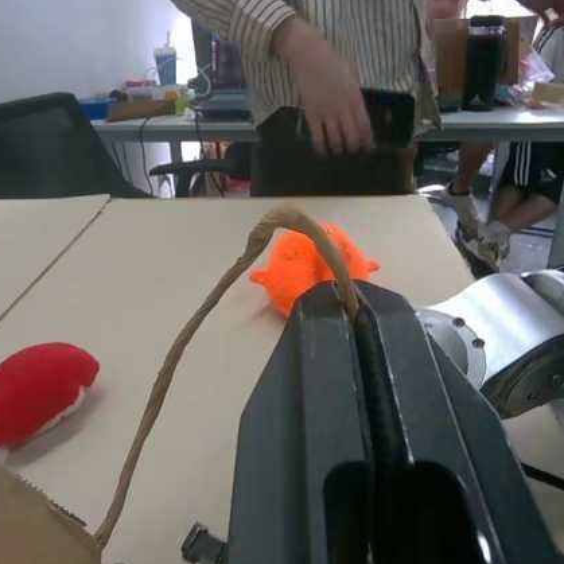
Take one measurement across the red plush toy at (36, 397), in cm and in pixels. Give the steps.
Real size ≈ 5.2 cm
Edges: (6, 358), (56, 422)
Size in the image = √((56 − 6)² + (422 − 358)²) = 81 px
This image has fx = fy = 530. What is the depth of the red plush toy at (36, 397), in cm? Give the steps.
Depth = focal length × real size ÷ size in the image = 530 × 5.2 ÷ 81 = 34.0 cm
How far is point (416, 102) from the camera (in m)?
0.870
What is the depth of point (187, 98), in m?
1.232
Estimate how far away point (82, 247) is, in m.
0.598
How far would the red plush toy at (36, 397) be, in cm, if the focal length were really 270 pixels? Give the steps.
Depth = focal length × real size ÷ size in the image = 270 × 5.2 ÷ 81 = 17.3 cm
